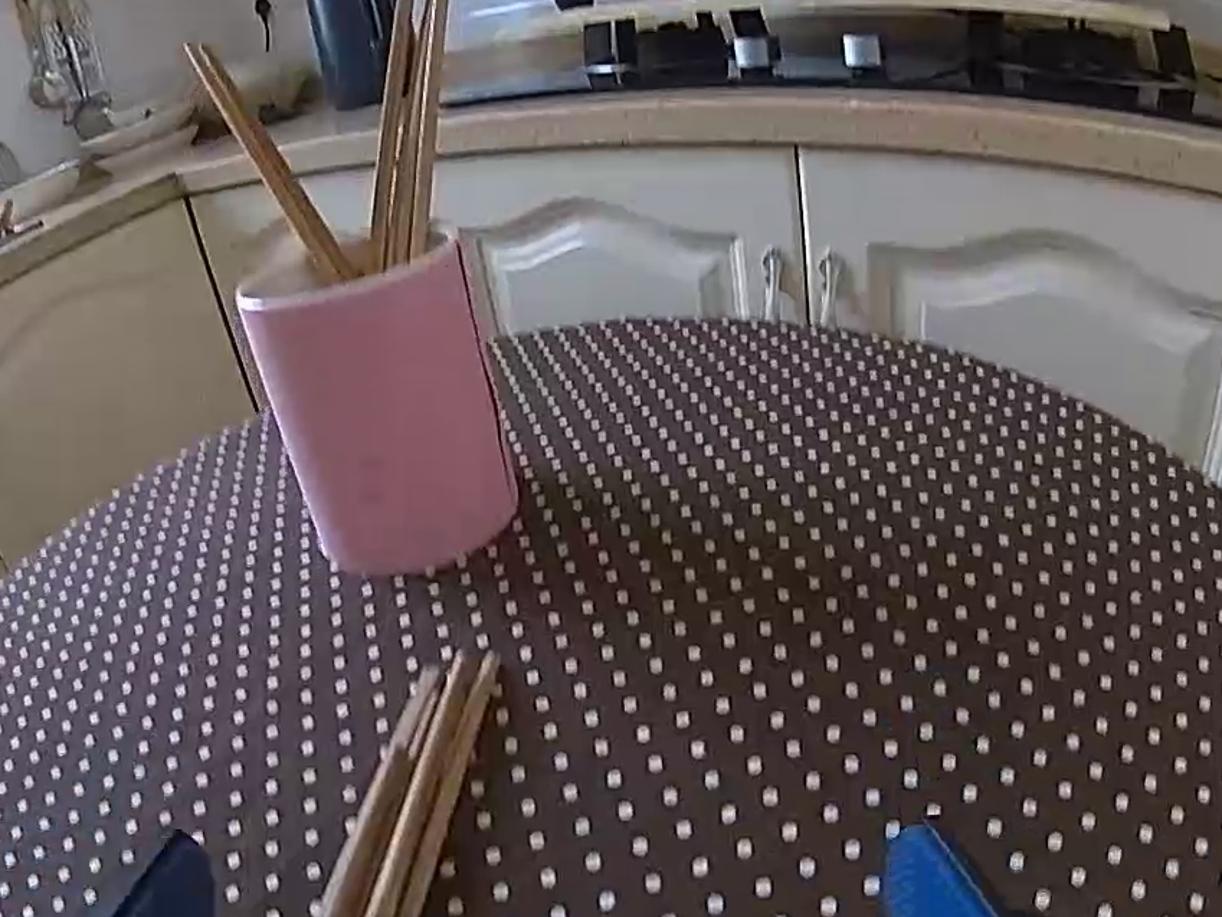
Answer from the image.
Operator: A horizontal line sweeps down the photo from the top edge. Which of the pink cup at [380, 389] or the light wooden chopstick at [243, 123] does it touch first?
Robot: the light wooden chopstick
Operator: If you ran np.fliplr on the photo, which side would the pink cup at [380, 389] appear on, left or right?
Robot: right
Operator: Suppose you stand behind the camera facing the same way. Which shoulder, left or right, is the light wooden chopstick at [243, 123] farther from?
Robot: right
